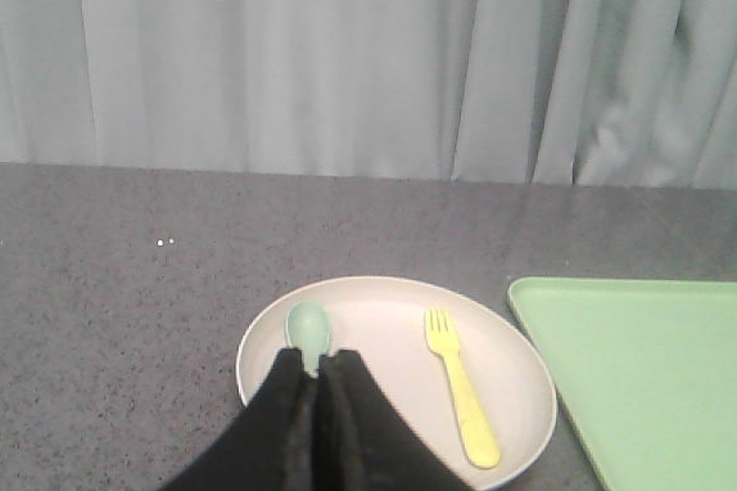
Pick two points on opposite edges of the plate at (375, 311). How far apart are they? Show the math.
Real size ≈ 22.5 cm
Edge pixels: (259, 313), (554, 424)
Apparent size = √((554 - 259)² + (424 - 313)²) = 315 px
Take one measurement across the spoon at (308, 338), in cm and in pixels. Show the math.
Real size ≈ 3.3 cm
Edge pixels: (286, 338), (329, 338)
Apparent size = 329 - 286 = 43 px
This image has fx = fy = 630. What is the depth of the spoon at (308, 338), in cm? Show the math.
Depth = focal length · real size / apparent size = 630 · 3.3 / 43 = 48.3 cm
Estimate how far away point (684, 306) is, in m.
0.587
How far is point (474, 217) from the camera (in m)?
0.727
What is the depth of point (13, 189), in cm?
71.5
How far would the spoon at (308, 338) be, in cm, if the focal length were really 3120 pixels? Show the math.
Depth = focal length · real size / apparent size = 3120 · 3.3 / 43 = 239.4 cm
